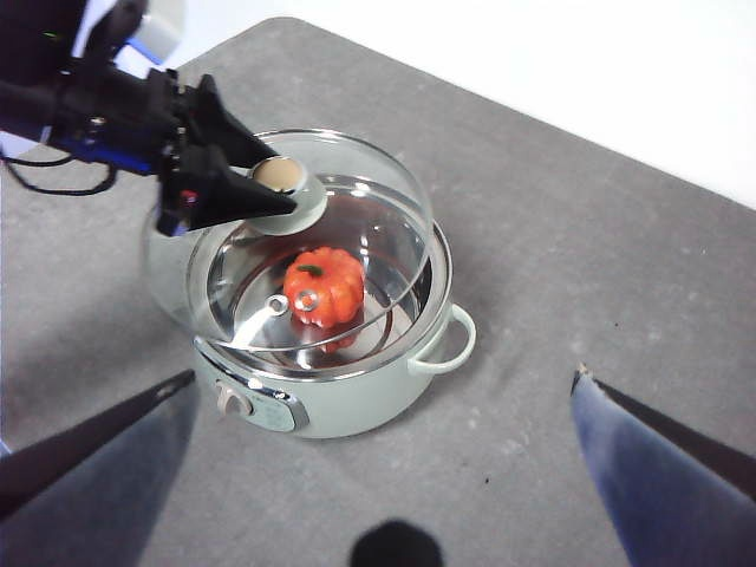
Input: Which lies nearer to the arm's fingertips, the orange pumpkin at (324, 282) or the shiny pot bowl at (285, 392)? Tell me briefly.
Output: The closer one is the shiny pot bowl.
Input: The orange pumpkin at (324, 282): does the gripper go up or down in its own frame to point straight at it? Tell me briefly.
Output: The gripper should go down.
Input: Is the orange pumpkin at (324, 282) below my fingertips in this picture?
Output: No.
